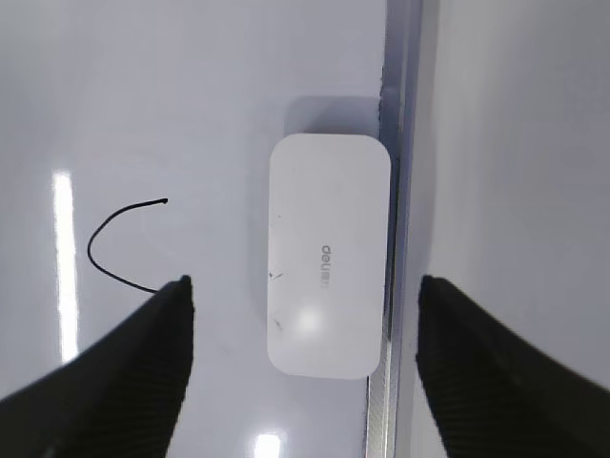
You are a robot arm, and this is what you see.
(1) What is the real-world size of the white eraser at its longest? Report lengths in mm.
Solution: 129 millimetres end to end.
(2) Across, is the white eraser bigger than 100 millimetres? (Y/N)
Solution: N
(3) what is distance of the white eraser to the camera
Report lengths in mm.
Solution: Close to 231 millimetres.
